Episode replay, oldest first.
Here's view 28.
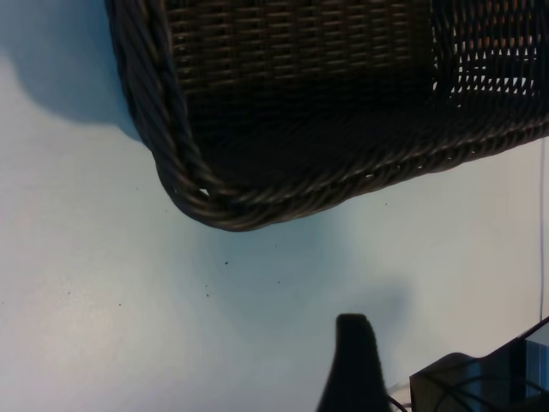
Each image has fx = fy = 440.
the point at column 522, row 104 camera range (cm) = 18
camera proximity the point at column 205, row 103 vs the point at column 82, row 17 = point at column 82, row 17
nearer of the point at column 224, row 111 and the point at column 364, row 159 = point at column 364, row 159
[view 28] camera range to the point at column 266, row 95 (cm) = 17
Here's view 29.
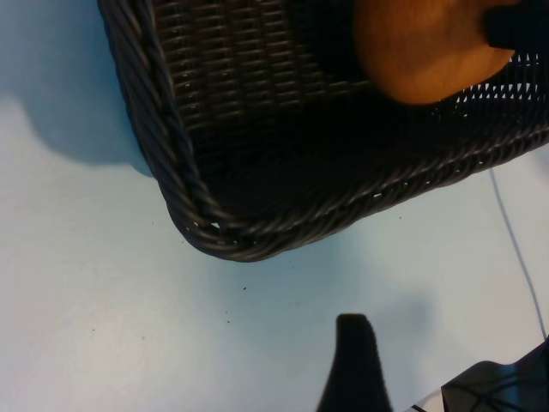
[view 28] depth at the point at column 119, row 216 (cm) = 15
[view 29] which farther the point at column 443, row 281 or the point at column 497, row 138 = point at column 443, row 281
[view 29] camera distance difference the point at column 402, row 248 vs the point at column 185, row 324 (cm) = 7
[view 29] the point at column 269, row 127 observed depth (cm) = 17
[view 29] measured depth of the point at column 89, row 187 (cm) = 14
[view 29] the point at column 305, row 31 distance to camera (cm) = 18
